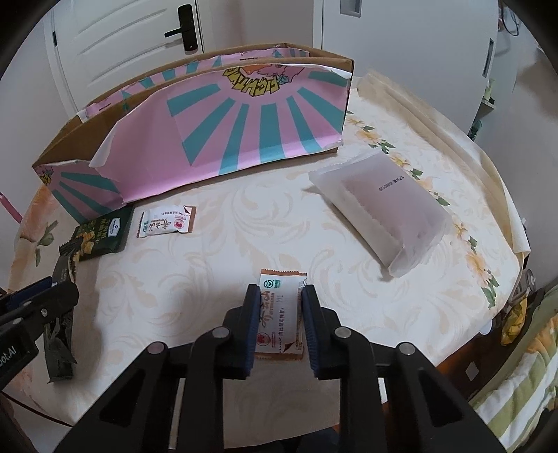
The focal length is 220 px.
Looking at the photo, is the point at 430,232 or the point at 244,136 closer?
the point at 430,232

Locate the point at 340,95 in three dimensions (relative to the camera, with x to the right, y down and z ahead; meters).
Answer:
(0.056, -0.122, 0.156)

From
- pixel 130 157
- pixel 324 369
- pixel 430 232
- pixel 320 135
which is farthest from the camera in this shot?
pixel 320 135

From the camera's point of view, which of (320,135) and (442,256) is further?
(320,135)

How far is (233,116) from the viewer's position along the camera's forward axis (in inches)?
5.95

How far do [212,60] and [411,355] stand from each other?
0.362 m

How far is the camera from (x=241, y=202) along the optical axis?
0.174 meters

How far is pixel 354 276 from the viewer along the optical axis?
133 millimetres

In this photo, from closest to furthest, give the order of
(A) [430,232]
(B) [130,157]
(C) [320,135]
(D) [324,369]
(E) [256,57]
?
1. (D) [324,369]
2. (A) [430,232]
3. (B) [130,157]
4. (C) [320,135]
5. (E) [256,57]

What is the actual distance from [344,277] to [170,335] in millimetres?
119

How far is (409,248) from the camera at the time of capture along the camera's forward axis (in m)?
0.117

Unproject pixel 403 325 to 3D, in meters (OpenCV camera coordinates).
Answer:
(0.080, 0.059, 0.110)

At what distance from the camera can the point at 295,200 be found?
0.172 meters

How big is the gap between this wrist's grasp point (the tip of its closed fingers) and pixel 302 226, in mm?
53

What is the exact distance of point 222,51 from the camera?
0.218 m

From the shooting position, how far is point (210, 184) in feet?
0.619

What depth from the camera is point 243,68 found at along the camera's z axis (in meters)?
0.121

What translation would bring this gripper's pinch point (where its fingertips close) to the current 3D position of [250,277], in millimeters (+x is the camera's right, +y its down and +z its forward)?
(-18, -8, 8)

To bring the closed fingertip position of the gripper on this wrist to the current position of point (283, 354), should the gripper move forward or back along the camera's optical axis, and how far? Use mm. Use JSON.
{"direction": "back", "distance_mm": 27}

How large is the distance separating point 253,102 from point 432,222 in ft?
0.524

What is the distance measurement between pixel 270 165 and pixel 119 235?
15.6 centimetres

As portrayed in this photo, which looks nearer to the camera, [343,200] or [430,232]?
[430,232]

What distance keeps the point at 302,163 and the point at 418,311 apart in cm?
16.2

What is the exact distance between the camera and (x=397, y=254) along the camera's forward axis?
12.0 cm

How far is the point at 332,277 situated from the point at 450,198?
16.4 cm

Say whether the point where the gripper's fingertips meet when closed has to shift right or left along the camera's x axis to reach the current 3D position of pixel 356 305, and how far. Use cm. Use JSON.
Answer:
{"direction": "right", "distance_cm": 4.8}

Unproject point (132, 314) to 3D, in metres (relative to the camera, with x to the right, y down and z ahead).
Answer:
(-0.105, 0.059, 0.122)
